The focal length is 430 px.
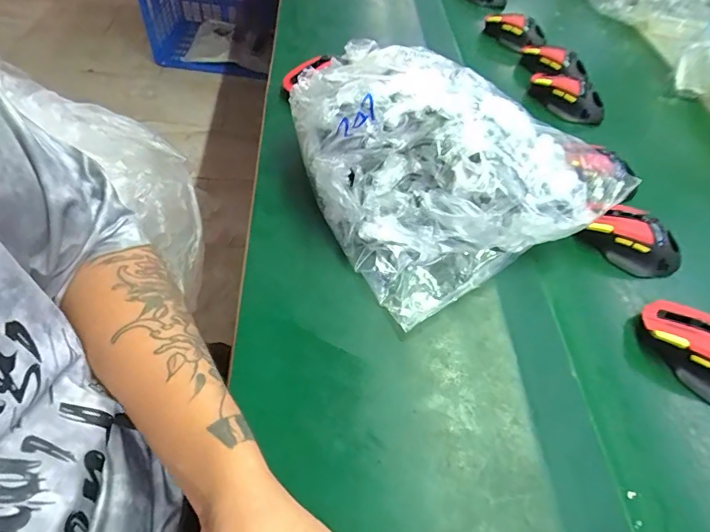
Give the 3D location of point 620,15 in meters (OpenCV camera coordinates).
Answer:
(0.488, -0.460, 0.780)

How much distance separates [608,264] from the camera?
1.507 ft

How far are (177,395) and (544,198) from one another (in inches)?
14.61

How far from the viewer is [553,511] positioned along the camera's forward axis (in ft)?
1.023

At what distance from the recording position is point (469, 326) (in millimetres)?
393

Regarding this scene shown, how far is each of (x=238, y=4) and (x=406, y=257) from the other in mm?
2002

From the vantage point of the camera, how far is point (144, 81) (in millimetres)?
1728

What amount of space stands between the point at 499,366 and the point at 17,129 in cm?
38.6

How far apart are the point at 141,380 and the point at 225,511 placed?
0.375ft

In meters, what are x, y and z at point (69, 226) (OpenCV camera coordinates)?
(-0.197, -0.027, 0.294)

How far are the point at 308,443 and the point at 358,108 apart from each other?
12.09 inches

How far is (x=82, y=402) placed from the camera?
28.7cm

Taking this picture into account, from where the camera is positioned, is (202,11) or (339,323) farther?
(202,11)

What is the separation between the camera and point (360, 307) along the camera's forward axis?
0.402 metres

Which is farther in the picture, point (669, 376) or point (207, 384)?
point (669, 376)

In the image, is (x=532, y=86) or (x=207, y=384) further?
(x=532, y=86)

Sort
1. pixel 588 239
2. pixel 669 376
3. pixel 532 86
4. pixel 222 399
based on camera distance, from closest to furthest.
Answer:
pixel 222 399
pixel 669 376
pixel 588 239
pixel 532 86

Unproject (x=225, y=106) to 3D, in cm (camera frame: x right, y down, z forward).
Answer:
(-50.8, -62.7, 167.2)

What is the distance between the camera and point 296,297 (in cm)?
40.8

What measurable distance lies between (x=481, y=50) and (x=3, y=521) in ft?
2.732

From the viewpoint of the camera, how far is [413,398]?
1.160 feet

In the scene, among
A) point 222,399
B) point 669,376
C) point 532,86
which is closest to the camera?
point 222,399

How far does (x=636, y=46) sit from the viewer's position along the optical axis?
0.787 m
